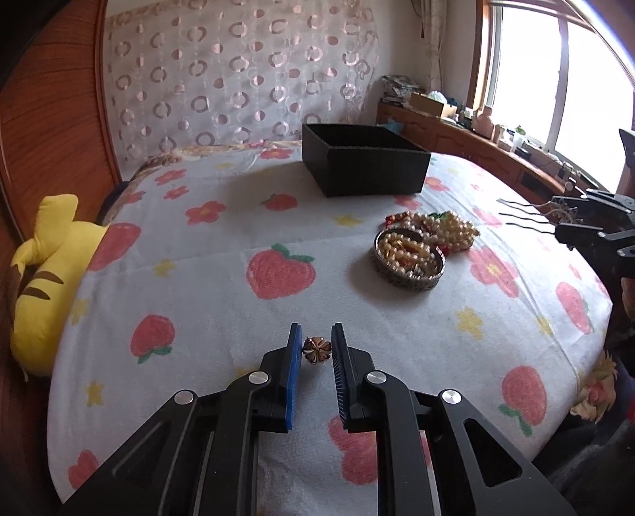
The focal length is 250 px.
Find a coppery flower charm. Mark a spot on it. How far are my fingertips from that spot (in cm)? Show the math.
Where the fingertips would meet: pixel (316, 334), depth ≈ 13.1 cm
Coppery flower charm: pixel (317, 349), depth ≈ 12.1 cm
Forward = object depth − fingertip depth = 12.1 − 13.1 = -1.0 cm
Right of the fingertips ≈ 0.1 cm
Down from the fingertips ≈ 0.6 cm
Straight-line distance = √(forward² + right² + down²) = √((-1.0)² + 0.1² + 0.6²) = 1.2 cm
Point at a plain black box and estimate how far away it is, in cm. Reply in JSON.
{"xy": [369, 167], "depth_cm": 23.5}
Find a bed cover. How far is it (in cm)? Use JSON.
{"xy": [222, 253], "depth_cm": 18.1}
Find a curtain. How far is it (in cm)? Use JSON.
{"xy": [237, 78], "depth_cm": 139.0}
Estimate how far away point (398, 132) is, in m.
1.695
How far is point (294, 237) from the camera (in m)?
0.200
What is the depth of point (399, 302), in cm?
15.7
